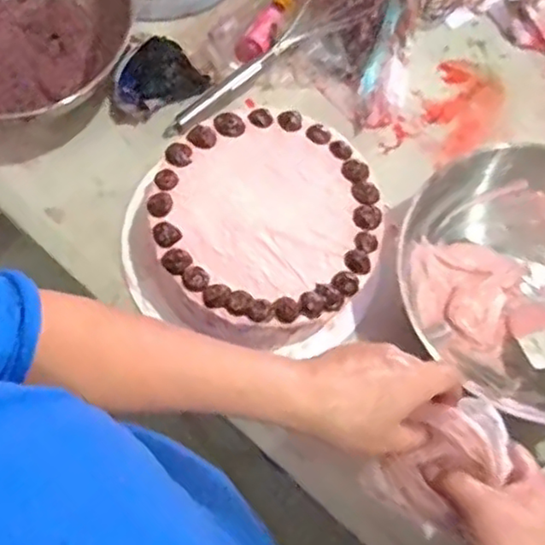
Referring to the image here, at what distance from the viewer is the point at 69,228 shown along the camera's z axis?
1.955ft

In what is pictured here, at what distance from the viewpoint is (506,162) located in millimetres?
612

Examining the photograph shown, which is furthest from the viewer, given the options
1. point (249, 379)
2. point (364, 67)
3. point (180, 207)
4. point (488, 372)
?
point (364, 67)

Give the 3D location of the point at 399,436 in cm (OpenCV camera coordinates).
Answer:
(7.7, 10.3, 41.3)

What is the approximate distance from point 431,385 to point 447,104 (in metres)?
0.397

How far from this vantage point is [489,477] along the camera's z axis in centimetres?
41.1

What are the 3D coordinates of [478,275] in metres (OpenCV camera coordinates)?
(0.187, 0.004, 0.627)

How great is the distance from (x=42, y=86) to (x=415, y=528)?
0.541 meters

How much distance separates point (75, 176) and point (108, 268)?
0.347 ft

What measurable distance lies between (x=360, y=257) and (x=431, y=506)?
0.676 ft

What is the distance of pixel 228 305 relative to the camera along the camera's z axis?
51.5 cm

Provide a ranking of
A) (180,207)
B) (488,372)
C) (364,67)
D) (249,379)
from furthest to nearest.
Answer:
(364,67), (488,372), (180,207), (249,379)

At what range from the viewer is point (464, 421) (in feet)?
1.401

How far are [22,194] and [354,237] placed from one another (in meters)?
0.319

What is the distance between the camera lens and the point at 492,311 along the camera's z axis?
2.050 ft

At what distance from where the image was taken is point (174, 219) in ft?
1.761

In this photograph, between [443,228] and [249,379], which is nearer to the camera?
[249,379]

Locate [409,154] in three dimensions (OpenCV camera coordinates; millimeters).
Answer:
(138, -122, 694)

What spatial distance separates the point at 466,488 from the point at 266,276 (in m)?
0.219

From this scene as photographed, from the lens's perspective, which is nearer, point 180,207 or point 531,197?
point 180,207

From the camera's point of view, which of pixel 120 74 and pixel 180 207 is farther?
pixel 120 74

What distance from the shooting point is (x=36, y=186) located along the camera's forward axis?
60.9 centimetres

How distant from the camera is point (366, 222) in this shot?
563 millimetres
